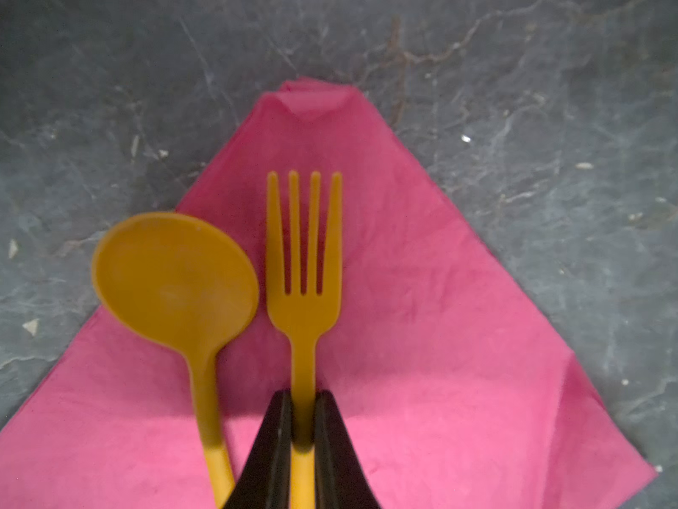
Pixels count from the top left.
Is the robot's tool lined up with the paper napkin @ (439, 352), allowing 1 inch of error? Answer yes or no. no
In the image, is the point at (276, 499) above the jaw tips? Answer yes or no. no
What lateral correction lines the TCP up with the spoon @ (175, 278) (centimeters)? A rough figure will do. left 3 centimeters
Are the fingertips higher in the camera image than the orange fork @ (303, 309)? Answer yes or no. no
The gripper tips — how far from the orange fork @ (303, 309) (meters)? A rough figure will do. ~0.04 meters
